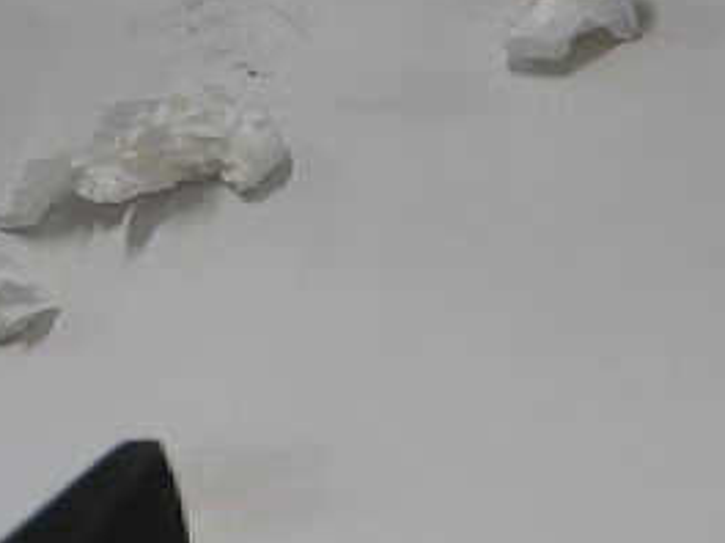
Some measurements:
Let me know the depth of the point at (229, 146). In millimetres, please.
Answer:
415 mm
Camera-to-point at (325, 294) range, in millimetres?
Answer:
383 mm
distance from camera to the point at (580, 67), in millimetres?
Answer:
431 mm
Depth to the point at (459, 259), please. In millimetres, please.
Answer:
386 mm
Where along the depth axis is the point at (586, 311), counting from the camera, in millimetres?
Answer:
369 mm
Along the viewing direction, how far away is the point at (405, 283), in millimetres?
Answer:
382 mm
